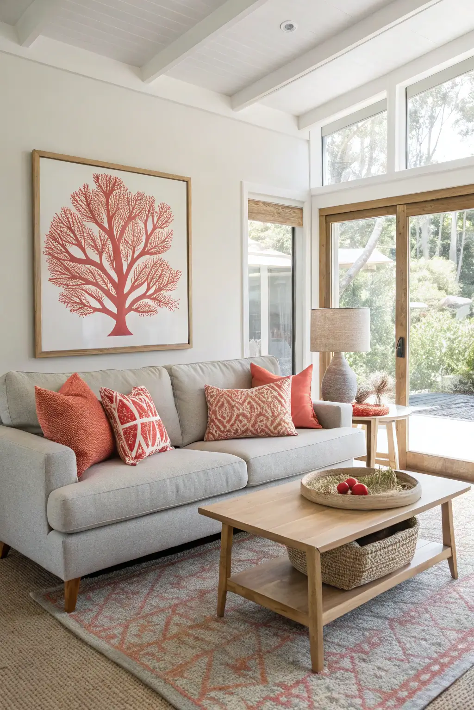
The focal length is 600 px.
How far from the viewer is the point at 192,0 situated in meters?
3.22

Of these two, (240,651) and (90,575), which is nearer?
(240,651)

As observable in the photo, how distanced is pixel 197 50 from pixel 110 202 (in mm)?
1088

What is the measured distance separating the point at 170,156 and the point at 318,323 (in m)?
1.56

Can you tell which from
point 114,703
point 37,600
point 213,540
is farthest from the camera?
point 213,540

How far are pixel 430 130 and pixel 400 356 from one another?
168 cm

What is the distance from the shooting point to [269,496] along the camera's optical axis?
8.00 ft

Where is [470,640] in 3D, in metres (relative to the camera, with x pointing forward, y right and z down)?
(2.09, 0.82, 1.01)

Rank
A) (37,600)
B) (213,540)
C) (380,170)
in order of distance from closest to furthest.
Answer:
(37,600)
(213,540)
(380,170)

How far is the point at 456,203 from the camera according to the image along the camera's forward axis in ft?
13.8

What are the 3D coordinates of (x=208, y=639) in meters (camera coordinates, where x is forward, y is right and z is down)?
(2.12, -0.10, 1.01)

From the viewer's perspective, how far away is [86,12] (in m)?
3.28

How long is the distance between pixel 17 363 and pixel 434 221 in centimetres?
306

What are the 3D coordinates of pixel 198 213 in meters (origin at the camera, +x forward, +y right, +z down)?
(4.32, -0.28, -1.03)

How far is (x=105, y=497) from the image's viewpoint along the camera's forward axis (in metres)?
2.42

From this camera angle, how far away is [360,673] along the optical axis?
6.25 ft

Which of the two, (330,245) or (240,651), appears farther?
(330,245)

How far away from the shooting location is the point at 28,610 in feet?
7.72

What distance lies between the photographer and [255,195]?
15.6 ft

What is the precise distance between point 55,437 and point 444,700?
1.80 meters

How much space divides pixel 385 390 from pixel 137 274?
1.99 meters

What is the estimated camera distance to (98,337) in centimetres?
374

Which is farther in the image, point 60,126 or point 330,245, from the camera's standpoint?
point 330,245
